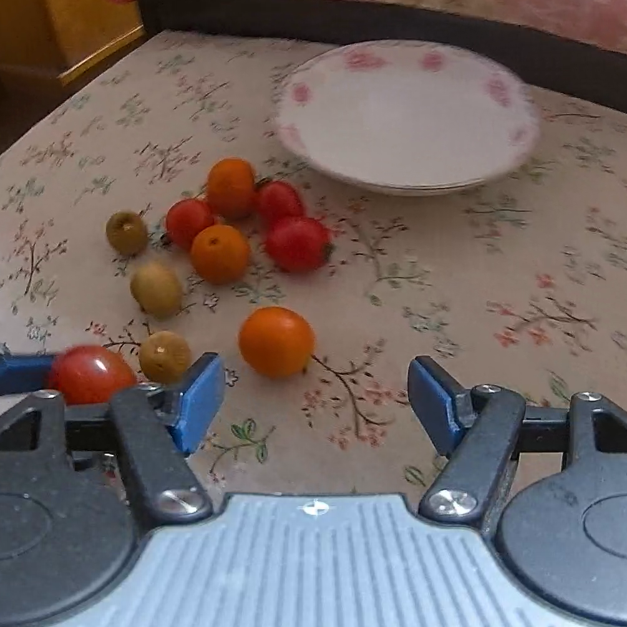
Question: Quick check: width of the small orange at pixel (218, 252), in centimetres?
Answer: 3.2 cm.

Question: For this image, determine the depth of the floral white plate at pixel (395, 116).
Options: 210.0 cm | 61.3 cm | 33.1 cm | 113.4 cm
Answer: 33.1 cm

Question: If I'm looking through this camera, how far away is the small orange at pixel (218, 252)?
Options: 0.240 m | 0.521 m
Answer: 0.240 m

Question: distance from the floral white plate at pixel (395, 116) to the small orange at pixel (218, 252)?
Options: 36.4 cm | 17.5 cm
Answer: 17.5 cm

